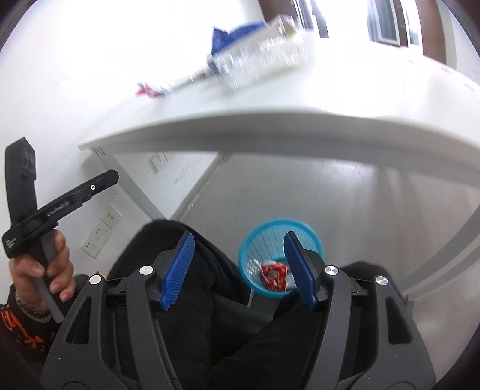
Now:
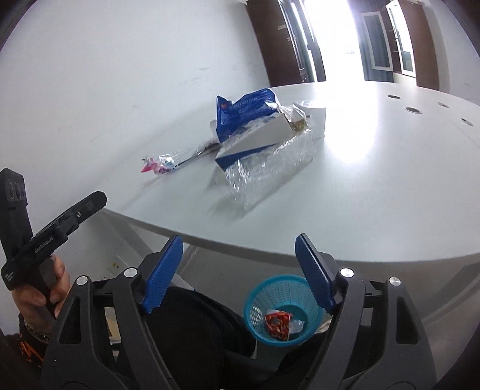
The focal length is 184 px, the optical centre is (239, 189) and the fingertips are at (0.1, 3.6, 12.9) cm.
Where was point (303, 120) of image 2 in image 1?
[292, 27]
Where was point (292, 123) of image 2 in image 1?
[281, 30]
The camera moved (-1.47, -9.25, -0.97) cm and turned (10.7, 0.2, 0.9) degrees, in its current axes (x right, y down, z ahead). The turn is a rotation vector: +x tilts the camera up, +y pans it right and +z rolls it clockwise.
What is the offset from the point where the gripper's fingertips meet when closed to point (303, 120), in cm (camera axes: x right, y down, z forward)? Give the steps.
In image 1: (292, 27)
Lens distortion: too large to triangulate
Depth ≈ 23.4 cm
Right of the camera ≈ 8.9 cm
Down from the camera ≈ -9.7 cm
From the fingertips = (right, down, depth) − fingertips = (8.9, -9.7, 23.4) − (0.1, 3.6, 12.9) = (8.8, -13.3, 10.5) cm
Between the fingers? no
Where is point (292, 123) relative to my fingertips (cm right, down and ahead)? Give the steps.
In image 1: (281, 30)
Lens distortion: too large to triangulate
Depth ≈ 24.0 cm
Right of the camera ≈ 7.4 cm
Down from the camera ≈ -9.4 cm
From the fingertips = (right, down, depth) − fingertips = (7.4, -9.4, 24.0) − (0.1, 3.6, 12.9) = (7.3, -13.0, 11.1) cm
Between the fingers? no
